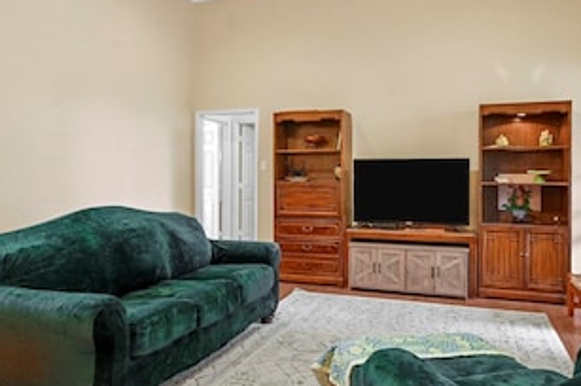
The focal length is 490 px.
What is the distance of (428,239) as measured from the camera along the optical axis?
5087 mm

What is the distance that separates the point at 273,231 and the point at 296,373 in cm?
292

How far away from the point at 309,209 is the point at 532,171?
94.5 inches

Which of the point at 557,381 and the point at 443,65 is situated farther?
the point at 443,65

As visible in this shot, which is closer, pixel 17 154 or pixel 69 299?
pixel 69 299

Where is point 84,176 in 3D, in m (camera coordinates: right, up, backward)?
(-2.00, 0.16, -4.75)

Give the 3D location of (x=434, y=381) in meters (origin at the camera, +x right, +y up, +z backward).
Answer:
(0.40, -0.52, -1.38)

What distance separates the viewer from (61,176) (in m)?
4.47

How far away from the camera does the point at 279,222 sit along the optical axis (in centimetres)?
578

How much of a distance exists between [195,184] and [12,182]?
2.73m

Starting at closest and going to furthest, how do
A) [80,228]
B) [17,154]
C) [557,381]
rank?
[557,381] → [80,228] → [17,154]

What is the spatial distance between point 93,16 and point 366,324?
12.8ft

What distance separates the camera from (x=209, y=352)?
3200 millimetres

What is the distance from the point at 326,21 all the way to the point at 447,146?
2.09 m

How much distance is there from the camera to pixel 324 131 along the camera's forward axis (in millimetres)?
5960

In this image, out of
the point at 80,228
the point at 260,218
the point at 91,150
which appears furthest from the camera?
the point at 260,218

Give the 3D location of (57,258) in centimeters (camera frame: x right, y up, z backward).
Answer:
(-142, -39, -300)

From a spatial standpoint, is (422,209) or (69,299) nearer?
(69,299)

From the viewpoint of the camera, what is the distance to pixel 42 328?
250 cm

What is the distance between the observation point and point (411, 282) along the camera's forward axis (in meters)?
5.15

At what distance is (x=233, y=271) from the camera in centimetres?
376

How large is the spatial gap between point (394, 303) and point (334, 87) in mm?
2624

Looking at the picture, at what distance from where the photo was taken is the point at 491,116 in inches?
208
